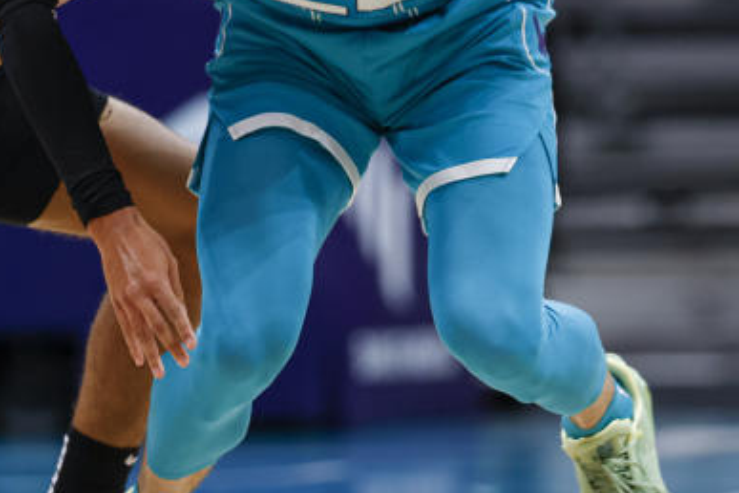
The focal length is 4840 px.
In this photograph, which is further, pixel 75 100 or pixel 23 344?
pixel 23 344

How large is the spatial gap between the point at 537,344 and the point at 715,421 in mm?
10259

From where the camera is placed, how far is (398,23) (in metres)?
8.08

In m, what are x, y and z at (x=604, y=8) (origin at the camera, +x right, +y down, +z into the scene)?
(1.04, -1.05, 21.44)

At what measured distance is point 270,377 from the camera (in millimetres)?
7742

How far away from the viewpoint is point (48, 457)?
15.1 metres

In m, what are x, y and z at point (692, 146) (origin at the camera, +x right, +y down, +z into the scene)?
(1.39, -0.43, 20.96)

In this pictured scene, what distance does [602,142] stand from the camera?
20.8m

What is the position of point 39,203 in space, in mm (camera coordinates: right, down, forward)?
(-581, -75, 8511)

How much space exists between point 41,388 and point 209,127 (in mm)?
8322

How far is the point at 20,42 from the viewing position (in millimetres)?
7407

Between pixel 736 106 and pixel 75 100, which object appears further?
pixel 736 106

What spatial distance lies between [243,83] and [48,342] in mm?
8479

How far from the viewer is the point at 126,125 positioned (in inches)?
335

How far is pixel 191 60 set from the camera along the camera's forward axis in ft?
52.1

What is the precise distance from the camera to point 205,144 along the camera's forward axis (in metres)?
8.13

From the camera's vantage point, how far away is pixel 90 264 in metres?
16.0

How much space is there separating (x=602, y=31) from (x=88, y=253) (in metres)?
5.80

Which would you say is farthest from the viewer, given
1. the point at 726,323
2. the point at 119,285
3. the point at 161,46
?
the point at 726,323

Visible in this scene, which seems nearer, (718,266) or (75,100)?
(75,100)

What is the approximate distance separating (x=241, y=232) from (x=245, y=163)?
0.18 metres

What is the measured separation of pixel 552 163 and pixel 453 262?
44 cm

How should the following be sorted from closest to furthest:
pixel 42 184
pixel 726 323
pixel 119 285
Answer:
pixel 119 285
pixel 42 184
pixel 726 323
